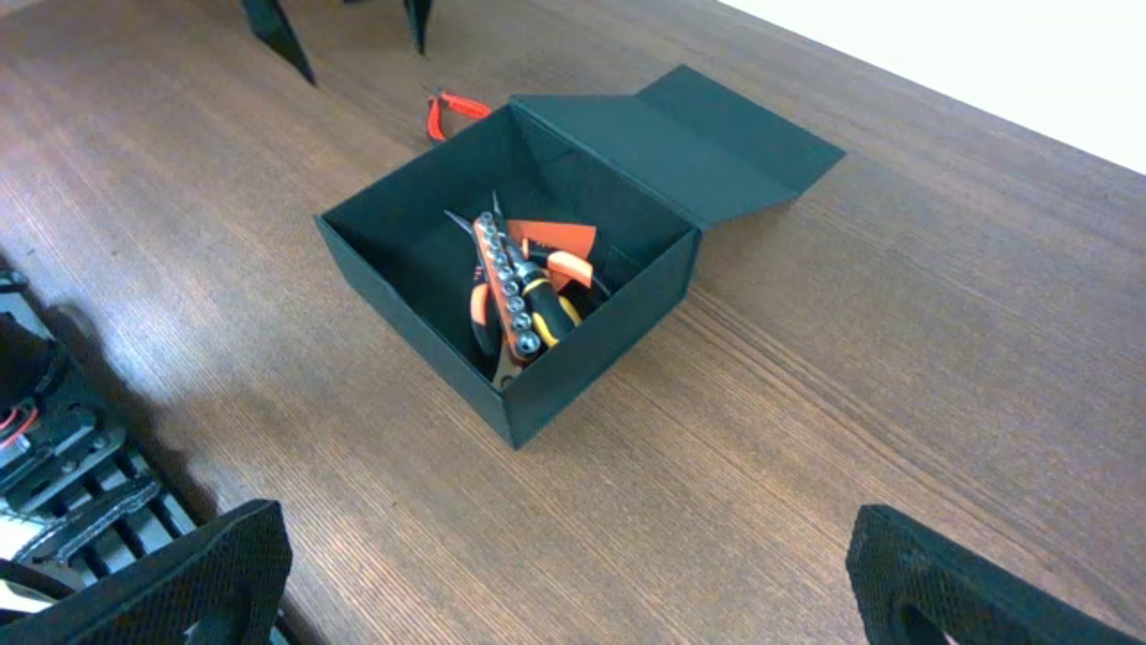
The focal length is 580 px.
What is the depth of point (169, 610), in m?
0.068
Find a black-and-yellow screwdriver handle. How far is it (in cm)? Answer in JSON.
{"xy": [550, 310], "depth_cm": 40.4}
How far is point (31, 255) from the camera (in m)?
0.491
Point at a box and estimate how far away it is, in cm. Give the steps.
Pixel: (667, 160)
Edge pixels: (498, 110), (674, 305)
Span in the image = √((674 - 498)² + (305 - 110)²) = 263 px
Real span ≈ 21.2 cm
Distance = focal length · real span / span in the image = 580 · 21.2 / 263 = 46.8 cm
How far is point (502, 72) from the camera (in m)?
0.629
